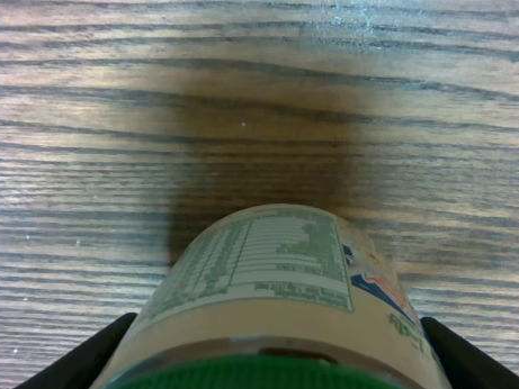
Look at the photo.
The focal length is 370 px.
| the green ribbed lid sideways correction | Left: 0.006 meters. |
